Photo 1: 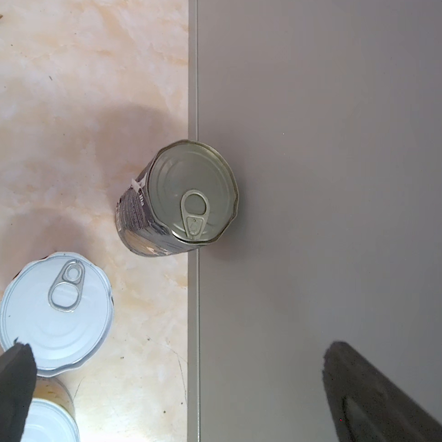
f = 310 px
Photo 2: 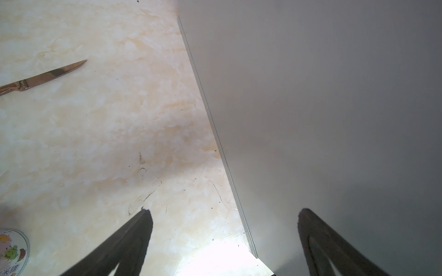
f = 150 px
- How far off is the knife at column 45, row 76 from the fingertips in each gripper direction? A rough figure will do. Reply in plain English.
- 34 centimetres to the left, 4 centimetres up and 26 centimetres forward to reach the knife at column 45, row 76.
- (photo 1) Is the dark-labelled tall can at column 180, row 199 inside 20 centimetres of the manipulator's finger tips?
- yes
